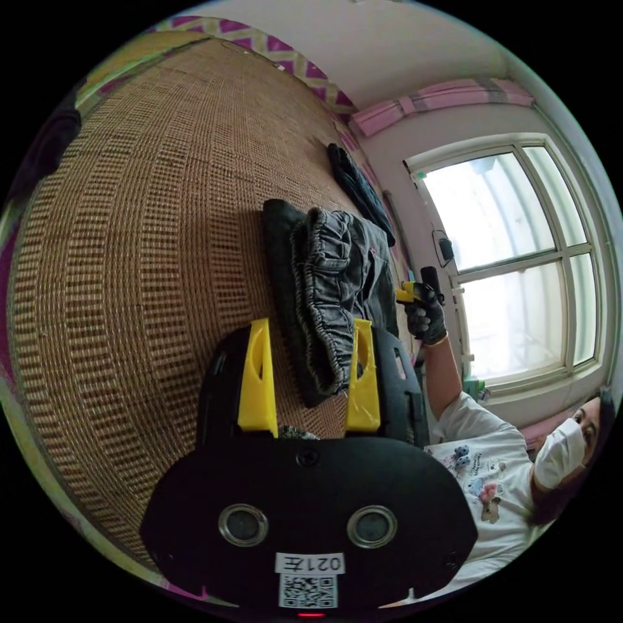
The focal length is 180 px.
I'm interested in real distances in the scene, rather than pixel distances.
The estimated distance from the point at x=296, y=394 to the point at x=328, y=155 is 69.2 cm.
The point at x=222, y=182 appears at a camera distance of 17.2 cm.
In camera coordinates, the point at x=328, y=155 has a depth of 47.5 cm.
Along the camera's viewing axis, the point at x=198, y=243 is 14.5 cm out.
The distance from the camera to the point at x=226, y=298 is 16.3 cm.
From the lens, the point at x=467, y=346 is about 121.1 cm away.
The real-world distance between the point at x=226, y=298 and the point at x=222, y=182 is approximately 15.1 cm.
